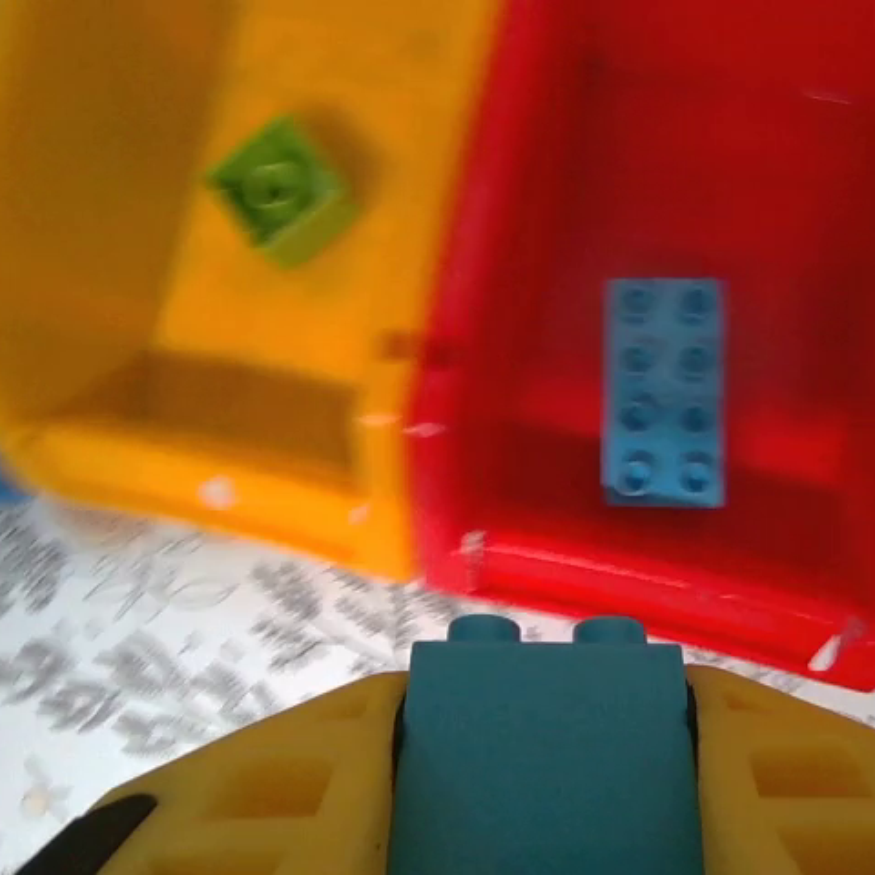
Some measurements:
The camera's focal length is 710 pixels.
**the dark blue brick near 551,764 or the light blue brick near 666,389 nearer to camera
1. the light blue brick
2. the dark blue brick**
2

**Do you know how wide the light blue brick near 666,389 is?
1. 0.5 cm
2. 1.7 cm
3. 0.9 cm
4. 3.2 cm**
4

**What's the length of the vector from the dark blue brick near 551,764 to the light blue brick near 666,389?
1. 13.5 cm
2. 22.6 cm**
1

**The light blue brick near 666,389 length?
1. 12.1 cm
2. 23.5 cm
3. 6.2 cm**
3

